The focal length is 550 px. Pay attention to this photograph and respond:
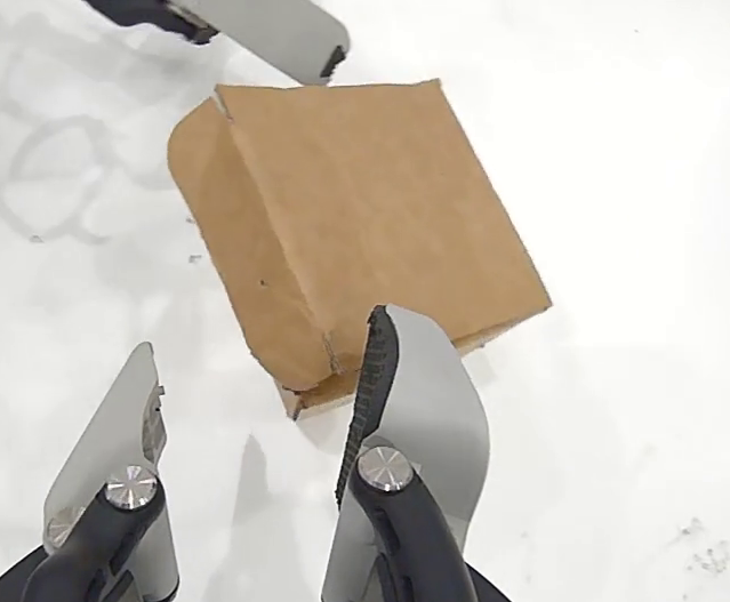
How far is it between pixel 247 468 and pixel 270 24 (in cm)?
16.4

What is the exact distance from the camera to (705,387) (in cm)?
25.1

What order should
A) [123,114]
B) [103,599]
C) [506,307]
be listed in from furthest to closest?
[123,114] → [506,307] → [103,599]

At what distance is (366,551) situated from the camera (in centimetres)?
8.3

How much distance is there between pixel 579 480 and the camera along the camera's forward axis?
0.235 metres

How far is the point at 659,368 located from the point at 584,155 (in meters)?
0.102

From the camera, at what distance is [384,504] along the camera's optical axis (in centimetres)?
7.7

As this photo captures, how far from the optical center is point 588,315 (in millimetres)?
254

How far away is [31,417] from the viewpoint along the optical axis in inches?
8.51

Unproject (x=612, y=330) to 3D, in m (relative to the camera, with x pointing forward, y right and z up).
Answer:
(0.253, 0.104, -0.014)

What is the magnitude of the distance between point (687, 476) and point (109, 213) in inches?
10.96

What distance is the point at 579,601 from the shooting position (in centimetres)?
22.2

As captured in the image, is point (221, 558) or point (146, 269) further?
point (146, 269)

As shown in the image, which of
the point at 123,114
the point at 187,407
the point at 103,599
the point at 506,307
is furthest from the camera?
the point at 123,114

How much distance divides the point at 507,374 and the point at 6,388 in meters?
0.220

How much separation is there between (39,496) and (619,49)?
0.342m

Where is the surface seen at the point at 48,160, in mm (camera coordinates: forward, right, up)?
(248, -154, 68)

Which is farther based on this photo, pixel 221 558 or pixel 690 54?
pixel 690 54

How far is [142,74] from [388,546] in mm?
265

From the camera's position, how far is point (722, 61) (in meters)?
0.295

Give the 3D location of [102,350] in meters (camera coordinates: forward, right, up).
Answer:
(0.227, -0.118, -0.022)

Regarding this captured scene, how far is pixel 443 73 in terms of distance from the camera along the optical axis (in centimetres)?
27.8

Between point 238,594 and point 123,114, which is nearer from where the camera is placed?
point 238,594
